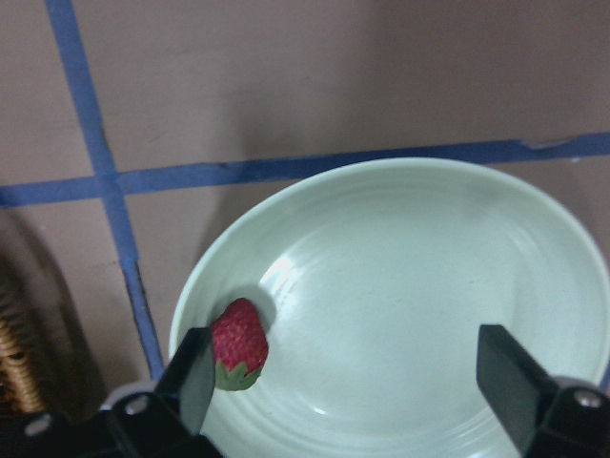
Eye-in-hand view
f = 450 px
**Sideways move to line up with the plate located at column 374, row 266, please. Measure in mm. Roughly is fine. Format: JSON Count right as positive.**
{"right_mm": 15}

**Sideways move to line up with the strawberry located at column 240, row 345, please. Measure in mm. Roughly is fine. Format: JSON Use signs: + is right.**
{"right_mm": -43}

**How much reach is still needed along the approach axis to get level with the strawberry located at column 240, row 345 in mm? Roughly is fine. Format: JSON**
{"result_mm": 27}

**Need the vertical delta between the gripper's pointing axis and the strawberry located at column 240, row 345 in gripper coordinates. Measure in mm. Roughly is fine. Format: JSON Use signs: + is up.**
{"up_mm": -18}

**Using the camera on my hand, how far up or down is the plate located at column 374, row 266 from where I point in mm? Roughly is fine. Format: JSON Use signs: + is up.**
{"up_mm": 12}

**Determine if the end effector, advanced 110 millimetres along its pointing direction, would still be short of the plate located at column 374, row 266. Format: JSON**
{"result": false}

